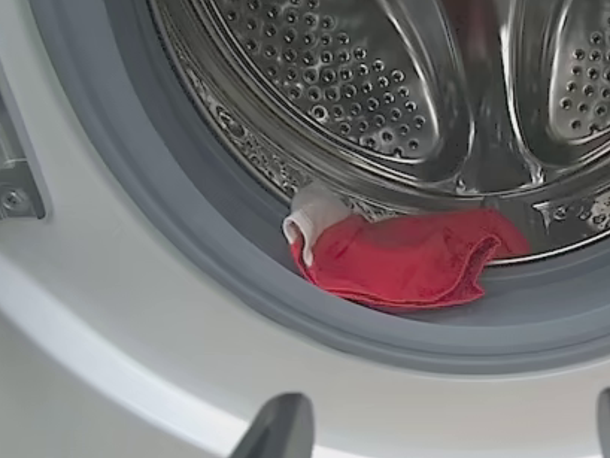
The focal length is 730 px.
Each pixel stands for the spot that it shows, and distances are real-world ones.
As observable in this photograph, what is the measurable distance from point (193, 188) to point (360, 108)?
0.34m

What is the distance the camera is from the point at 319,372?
0.34 meters

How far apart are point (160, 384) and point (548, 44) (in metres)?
0.41

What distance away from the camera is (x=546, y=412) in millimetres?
338

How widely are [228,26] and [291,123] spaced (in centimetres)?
8.8

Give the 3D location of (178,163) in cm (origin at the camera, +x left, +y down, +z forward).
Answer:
(4.8, -2.5, 30.5)

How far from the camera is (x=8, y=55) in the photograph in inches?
11.41

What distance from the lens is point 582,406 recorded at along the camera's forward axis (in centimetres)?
33.3

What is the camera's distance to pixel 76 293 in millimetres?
337

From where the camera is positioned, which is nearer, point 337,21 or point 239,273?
point 239,273

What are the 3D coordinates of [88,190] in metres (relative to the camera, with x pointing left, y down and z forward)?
(0.084, -0.014, 0.313)

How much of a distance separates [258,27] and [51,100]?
34.2 cm

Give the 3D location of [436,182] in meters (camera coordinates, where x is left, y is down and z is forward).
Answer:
(-0.117, -0.042, 0.654)

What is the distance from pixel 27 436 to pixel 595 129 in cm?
48.4

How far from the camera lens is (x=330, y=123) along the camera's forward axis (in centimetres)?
63.9

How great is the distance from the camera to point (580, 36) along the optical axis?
575mm

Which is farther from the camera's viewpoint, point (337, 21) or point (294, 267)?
point (337, 21)

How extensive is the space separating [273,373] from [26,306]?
10.8cm

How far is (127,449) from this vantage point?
1.228ft

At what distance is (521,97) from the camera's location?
0.60m

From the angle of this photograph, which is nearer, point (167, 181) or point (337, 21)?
point (167, 181)
